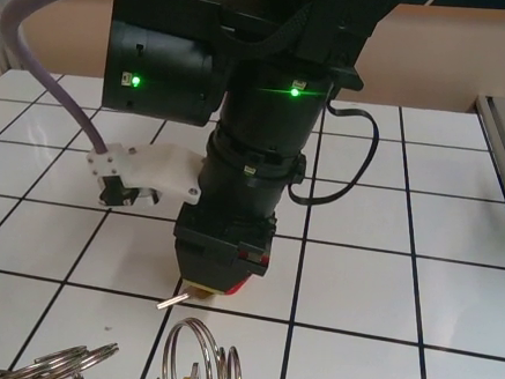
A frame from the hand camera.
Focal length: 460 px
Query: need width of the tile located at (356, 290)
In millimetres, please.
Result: roughly 95 millimeters
